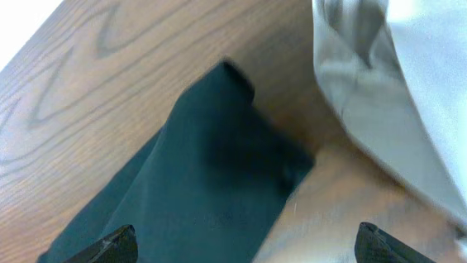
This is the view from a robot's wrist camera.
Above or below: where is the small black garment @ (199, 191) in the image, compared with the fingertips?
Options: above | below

above

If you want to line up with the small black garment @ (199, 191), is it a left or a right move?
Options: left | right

left

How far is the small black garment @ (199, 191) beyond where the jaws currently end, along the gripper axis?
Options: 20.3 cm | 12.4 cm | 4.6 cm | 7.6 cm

7.6 cm

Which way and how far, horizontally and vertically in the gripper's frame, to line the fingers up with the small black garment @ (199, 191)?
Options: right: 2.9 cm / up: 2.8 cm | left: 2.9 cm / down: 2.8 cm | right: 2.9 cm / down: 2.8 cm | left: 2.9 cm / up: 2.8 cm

left: 2.9 cm / down: 2.8 cm

